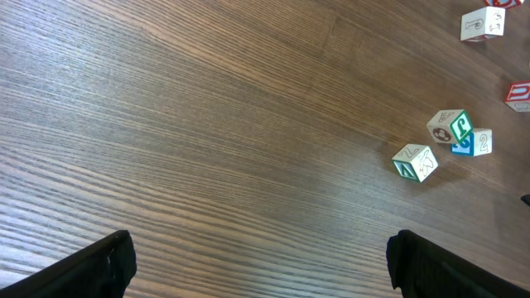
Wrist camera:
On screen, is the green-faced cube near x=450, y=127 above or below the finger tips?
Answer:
The green-faced cube near x=450, y=127 appears above the finger tips in the photo.
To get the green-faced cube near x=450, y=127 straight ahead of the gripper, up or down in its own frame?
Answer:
Shift down.
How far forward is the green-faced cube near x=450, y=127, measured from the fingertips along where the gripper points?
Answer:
21.2 centimeters along the approach axis.
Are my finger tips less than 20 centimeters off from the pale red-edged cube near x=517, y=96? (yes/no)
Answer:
No
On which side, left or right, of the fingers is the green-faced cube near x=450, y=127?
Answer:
For the green-faced cube near x=450, y=127, it's right.
